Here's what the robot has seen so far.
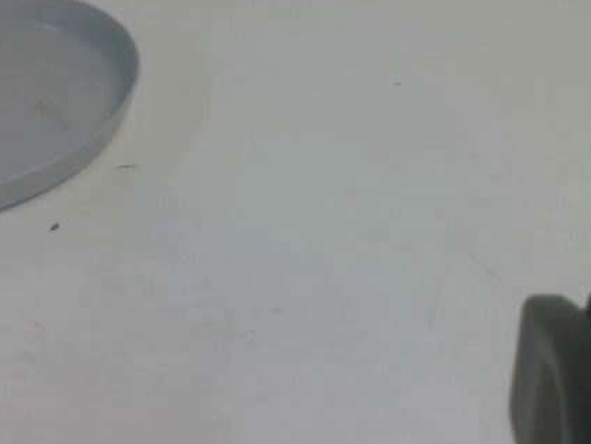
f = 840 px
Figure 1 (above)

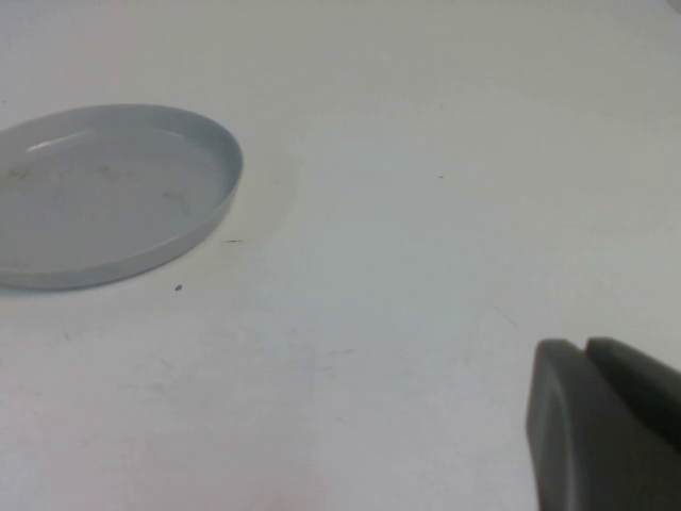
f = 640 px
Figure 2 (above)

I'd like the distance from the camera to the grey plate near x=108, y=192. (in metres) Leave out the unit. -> 0.413
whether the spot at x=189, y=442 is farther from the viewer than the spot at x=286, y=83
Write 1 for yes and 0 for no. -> 0
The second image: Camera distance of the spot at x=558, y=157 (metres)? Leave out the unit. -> 0.452
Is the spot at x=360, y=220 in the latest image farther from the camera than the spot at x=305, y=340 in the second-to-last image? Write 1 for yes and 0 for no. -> 1
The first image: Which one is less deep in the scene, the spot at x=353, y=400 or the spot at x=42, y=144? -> spot at x=353, y=400
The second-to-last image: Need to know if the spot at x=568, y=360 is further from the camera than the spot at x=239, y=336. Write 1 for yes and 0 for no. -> 0
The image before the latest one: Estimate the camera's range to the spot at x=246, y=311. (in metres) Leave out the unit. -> 0.311
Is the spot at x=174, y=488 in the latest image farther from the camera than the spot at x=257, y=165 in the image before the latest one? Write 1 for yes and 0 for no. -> 0
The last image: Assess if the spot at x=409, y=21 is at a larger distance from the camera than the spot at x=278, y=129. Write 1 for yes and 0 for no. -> 1
